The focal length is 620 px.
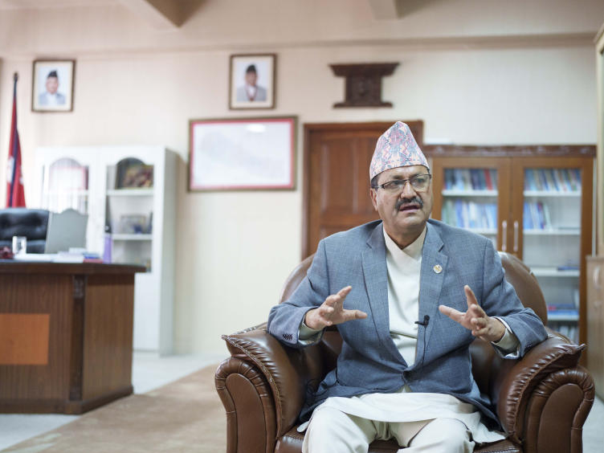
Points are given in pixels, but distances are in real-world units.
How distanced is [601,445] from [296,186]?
3448mm

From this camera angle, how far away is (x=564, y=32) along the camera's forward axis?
5.04 meters

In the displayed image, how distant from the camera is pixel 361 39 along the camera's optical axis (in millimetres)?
5396

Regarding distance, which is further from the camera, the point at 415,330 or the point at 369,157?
the point at 369,157

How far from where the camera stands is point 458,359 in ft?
5.85

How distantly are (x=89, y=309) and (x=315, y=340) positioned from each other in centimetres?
206

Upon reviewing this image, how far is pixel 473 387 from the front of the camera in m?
1.84

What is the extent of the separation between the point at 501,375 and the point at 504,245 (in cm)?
344

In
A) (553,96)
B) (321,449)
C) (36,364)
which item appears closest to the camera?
(321,449)

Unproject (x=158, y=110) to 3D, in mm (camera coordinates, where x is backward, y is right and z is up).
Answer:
(-5952, -1366, 1106)

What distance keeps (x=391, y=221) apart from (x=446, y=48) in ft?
13.2

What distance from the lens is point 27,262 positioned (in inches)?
131

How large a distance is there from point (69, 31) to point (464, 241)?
5197 mm

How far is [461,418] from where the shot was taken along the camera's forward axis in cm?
158

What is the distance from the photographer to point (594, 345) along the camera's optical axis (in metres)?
3.90

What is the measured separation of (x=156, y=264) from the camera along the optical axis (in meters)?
5.56

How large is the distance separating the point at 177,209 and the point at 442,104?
2625 millimetres

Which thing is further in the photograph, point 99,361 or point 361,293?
point 99,361

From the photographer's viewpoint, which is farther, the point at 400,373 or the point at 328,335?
the point at 328,335

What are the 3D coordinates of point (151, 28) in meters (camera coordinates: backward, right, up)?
(-5.73, -1.38, 1.81)

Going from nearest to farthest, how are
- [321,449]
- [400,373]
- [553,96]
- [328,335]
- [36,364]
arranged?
[321,449] < [400,373] < [328,335] < [36,364] < [553,96]

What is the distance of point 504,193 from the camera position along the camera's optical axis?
5.06 meters

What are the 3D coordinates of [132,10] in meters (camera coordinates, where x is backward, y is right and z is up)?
(-5.31, -1.44, 1.84)
